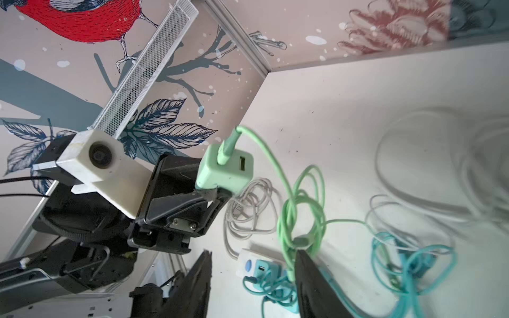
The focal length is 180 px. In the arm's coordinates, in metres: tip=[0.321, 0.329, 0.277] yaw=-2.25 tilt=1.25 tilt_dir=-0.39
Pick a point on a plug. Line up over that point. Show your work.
Plug: pixel (224, 170)
Where the gripper would land: (370, 288)
Error right in the picture ≈ -0.020 m
Error up in the picture ≈ 0.057 m
Picture right, in the arm's axes = (cos(yaw), sin(yaw)) = (cos(-2.25), sin(-2.25)) = (-0.628, -0.778)
Picture up, in the arm's axes = (-sin(yaw), cos(yaw)) = (0.778, -0.628)
Move = error right * picture right + error up * picture up = -0.020 * (-0.628, -0.778) + 0.057 * (0.778, -0.628) = (0.057, -0.020) m
Target = tip + move = (0.321, 0.329) + (0.057, -0.020) = (0.378, 0.309) m
Distance to move = sqrt(0.057^2 + (-0.020)^2) = 0.060 m
Lined up before the move (within 0.02 m)? 0.060 >= 0.02, so no
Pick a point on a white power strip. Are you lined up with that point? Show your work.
White power strip: pixel (248, 264)
Where the gripper would land: (370, 288)
Error right in the picture ≈ -0.209 m
Error up in the picture ≈ 0.047 m
Picture right, in the arm's axes = (cos(yaw), sin(yaw)) = (cos(-2.25), sin(-2.25)) = (-0.628, -0.778)
Picture up, in the arm's axes = (-sin(yaw), cos(yaw)) = (0.778, -0.628)
Move = error right * picture right + error up * picture up = -0.209 * (-0.628, -0.778) + 0.047 * (0.778, -0.628) = (0.168, 0.133) m
Target = tip + move = (0.321, 0.329) + (0.168, 0.133) = (0.489, 0.462) m
Distance to move = sqrt(0.168^2 + 0.133^2) = 0.214 m
Lined up (within 0.02 m)? 0.214 >= 0.02, so no
